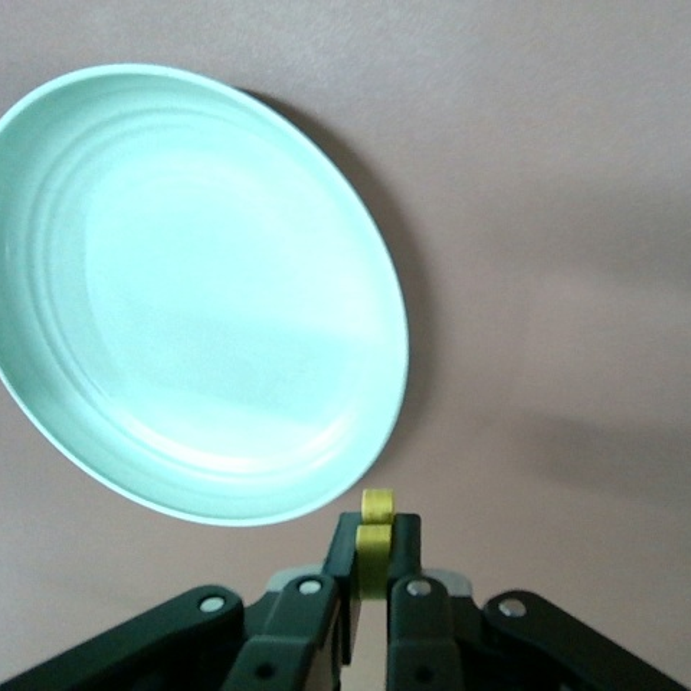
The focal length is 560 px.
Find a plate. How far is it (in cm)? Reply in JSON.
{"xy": [183, 287], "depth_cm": 24.9}
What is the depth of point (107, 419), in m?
0.281
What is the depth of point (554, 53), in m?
0.190
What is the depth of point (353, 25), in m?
0.199
